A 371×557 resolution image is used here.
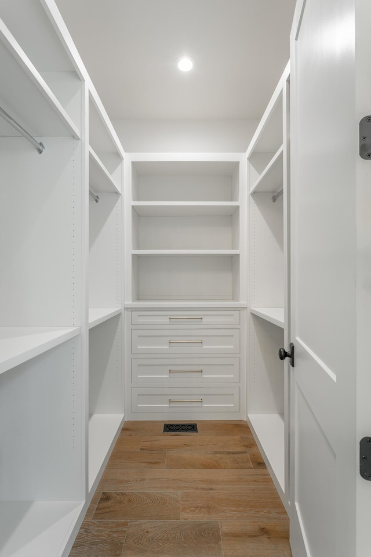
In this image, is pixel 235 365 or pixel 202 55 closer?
pixel 202 55

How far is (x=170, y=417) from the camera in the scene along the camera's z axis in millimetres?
2691

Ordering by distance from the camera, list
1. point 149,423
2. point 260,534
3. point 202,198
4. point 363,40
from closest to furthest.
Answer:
point 363,40 → point 260,534 → point 149,423 → point 202,198

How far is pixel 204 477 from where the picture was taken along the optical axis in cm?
191

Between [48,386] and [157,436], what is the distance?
1.17m

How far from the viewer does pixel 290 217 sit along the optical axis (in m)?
1.47

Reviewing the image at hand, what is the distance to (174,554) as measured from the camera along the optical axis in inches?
54.1

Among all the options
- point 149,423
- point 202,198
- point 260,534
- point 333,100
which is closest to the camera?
point 333,100

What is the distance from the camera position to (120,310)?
8.60ft

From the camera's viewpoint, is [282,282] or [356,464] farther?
[282,282]

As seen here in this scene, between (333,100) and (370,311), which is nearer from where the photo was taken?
(370,311)

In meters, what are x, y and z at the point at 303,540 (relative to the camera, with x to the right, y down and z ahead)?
(0.39, 0.87, 1.13)

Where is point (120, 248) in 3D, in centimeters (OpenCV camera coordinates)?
(-51, -24, 267)

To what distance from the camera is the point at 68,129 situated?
1.47 metres

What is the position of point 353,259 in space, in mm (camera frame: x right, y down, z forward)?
(327, -37, 664)

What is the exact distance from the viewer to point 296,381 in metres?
1.26

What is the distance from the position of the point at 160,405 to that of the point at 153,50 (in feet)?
8.29

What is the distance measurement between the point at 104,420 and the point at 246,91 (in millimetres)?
2775

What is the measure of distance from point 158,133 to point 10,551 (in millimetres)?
3067

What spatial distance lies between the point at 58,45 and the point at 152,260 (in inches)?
79.3

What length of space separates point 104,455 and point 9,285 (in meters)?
1.18

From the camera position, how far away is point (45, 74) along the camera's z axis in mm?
1531

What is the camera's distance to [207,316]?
2699 mm
